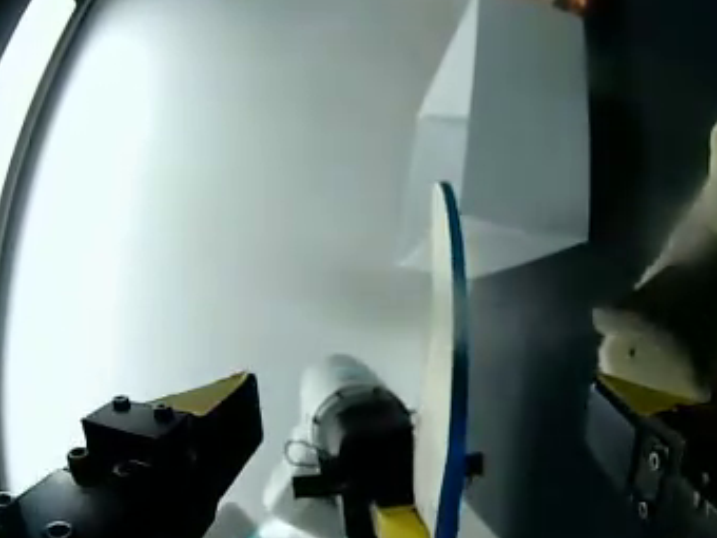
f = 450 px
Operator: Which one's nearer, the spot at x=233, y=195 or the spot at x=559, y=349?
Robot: spot at x=559, y=349
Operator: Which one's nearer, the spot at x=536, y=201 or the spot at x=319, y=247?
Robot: spot at x=536, y=201
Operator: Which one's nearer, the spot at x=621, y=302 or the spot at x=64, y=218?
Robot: spot at x=621, y=302
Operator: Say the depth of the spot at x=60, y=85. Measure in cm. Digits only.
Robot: 163
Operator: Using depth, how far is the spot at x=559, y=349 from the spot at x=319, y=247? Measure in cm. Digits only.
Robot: 127
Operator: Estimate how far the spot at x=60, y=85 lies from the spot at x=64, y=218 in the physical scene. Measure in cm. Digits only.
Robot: 65
